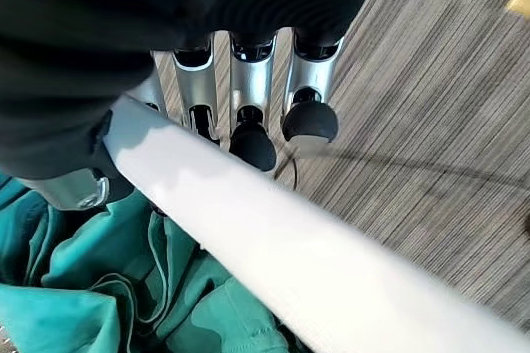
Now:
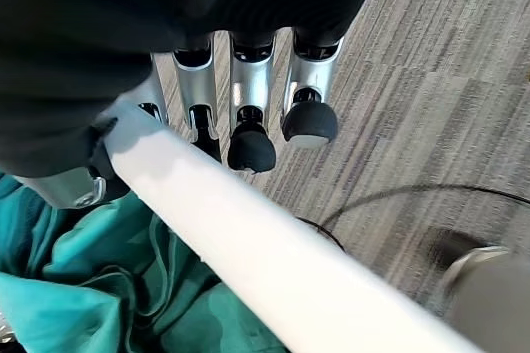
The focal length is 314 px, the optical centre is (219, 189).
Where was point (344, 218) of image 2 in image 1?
hidden
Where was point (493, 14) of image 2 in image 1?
out of view
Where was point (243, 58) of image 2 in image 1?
on the gripper
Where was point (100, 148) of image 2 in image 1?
on the gripper
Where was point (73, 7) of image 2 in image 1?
on the gripper
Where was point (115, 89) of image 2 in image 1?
on the gripper
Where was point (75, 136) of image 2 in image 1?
on the gripper
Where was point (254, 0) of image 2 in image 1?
on the gripper
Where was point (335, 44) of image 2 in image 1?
on the gripper
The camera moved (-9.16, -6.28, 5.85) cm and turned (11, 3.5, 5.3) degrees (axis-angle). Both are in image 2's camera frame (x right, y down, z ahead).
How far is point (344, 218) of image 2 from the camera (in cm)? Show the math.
In image 1: hidden, so can't triangulate
Depth by eye ≈ 65.8 cm
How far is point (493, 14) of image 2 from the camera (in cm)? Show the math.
In image 1: out of view, so can't triangulate
Depth by eye ≈ 55.4 cm
